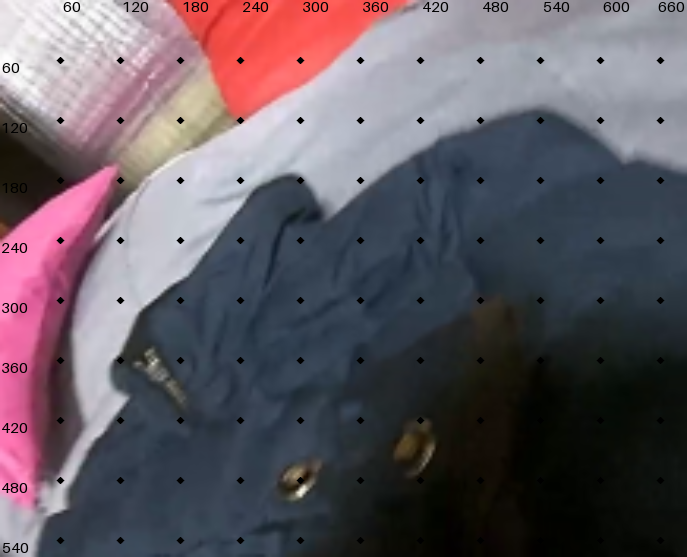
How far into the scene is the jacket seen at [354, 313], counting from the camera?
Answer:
Its depth is about 24 cm.
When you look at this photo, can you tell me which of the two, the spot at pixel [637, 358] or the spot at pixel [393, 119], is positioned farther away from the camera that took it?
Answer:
The spot at pixel [393, 119], it's more distant.
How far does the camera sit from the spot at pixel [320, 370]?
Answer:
Looks like 24 cm.
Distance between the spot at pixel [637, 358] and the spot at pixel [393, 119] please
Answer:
~30 cm
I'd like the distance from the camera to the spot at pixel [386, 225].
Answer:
Estimated at 24 cm.
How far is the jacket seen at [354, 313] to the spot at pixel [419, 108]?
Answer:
~18 cm
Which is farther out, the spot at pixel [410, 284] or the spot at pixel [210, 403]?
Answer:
That's the spot at pixel [210, 403].
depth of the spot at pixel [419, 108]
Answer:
It's about 36 cm away.
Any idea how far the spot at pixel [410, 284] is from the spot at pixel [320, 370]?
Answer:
Just about 5 cm.
